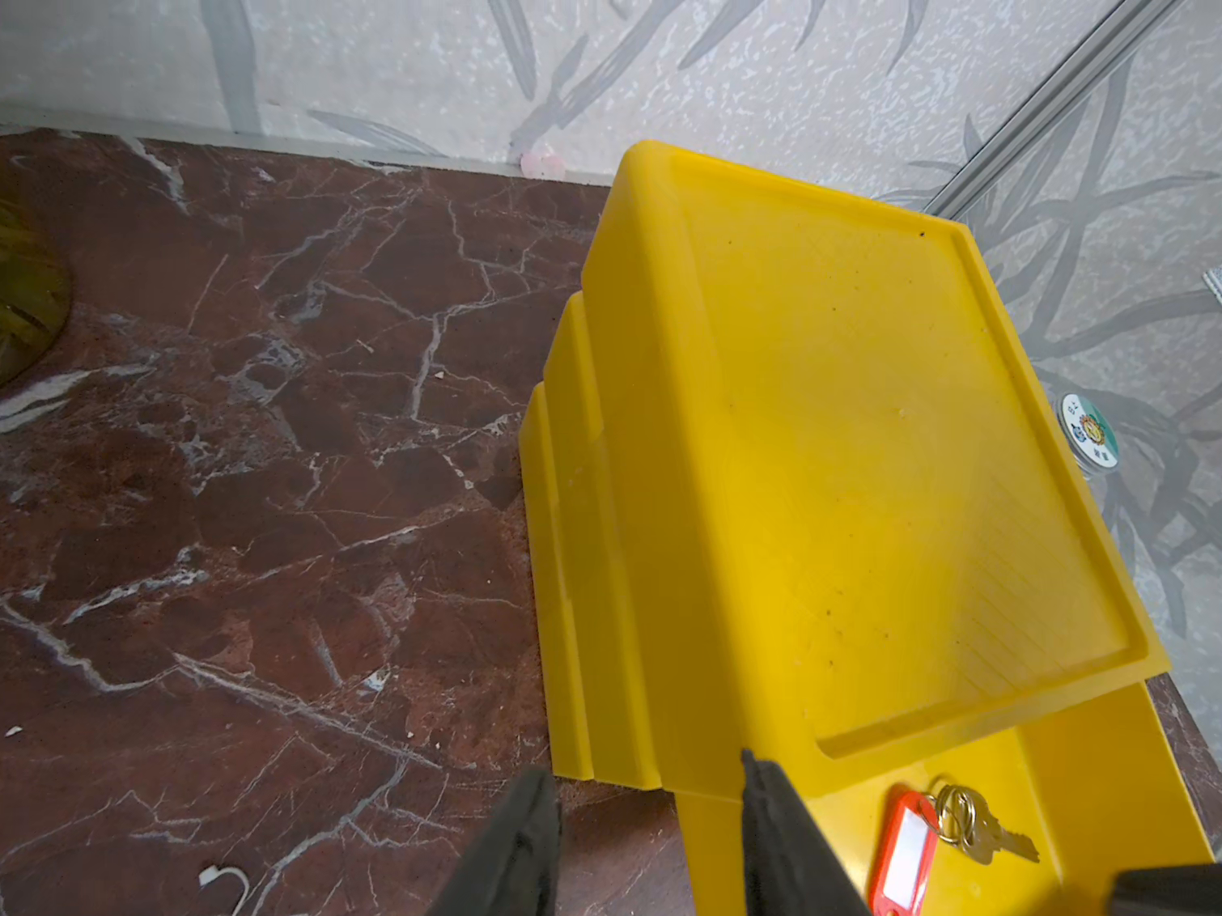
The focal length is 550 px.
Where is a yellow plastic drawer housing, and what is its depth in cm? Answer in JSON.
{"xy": [833, 584], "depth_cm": 16.0}
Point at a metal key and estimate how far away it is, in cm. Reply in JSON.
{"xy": [968, 824], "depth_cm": 22.6}
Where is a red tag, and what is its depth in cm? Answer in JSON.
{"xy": [908, 844], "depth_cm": 20.9}
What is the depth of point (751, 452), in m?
0.165
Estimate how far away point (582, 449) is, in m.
0.243
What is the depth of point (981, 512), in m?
0.200
